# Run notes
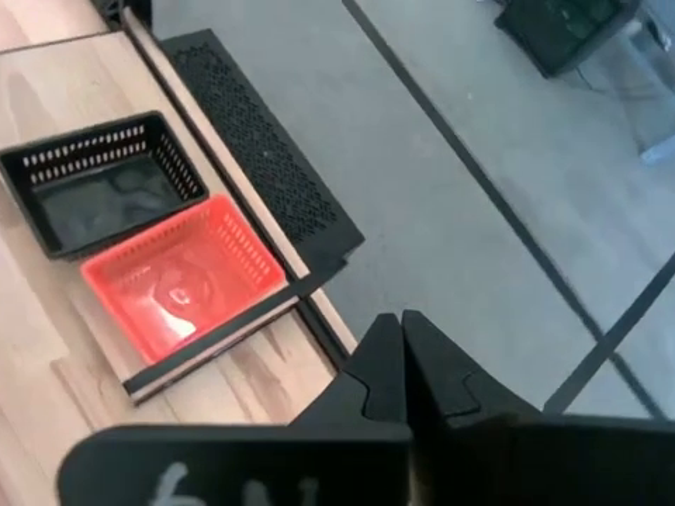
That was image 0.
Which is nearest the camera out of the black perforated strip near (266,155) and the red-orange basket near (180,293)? the red-orange basket
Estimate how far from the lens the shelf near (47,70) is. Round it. about 52 centimeters
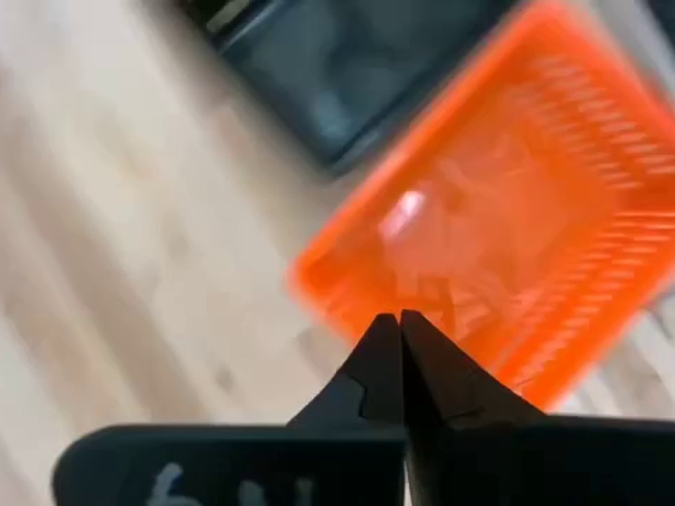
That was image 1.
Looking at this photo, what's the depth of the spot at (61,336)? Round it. about 30 centimeters
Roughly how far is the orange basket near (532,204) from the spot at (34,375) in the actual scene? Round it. about 33 centimeters
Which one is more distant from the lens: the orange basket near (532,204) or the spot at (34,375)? the spot at (34,375)
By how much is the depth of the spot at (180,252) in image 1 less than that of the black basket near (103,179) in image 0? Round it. 20 centimeters
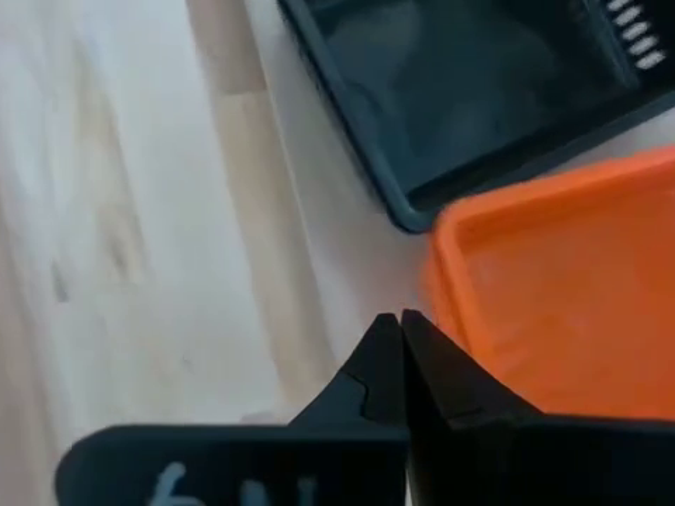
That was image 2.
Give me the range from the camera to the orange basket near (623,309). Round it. about 21 centimeters
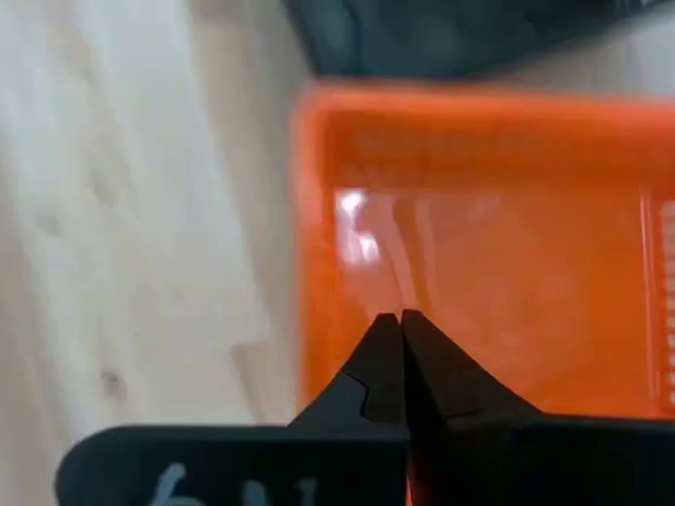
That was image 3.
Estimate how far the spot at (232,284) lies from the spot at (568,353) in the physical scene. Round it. about 16 centimeters
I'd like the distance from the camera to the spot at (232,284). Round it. about 21 centimeters
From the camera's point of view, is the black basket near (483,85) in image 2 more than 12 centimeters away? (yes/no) yes
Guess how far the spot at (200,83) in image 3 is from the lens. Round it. about 22 centimeters
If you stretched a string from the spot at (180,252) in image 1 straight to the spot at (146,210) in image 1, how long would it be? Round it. about 3 centimeters
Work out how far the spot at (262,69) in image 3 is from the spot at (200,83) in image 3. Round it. about 3 centimeters
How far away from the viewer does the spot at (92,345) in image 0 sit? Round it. about 47 centimeters
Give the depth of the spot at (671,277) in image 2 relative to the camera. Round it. about 21 centimeters
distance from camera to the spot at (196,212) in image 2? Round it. about 22 centimeters
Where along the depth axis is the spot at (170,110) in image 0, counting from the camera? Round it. about 56 centimeters
